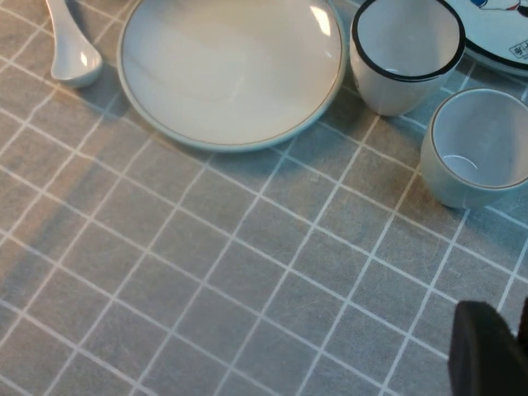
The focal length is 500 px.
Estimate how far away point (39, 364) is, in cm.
33.9
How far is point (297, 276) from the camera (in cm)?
36.2
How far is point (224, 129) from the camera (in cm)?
38.0
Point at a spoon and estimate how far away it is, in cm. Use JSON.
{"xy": [76, 65], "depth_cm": 40.2}
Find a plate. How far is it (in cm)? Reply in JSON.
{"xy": [230, 64], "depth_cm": 40.6}
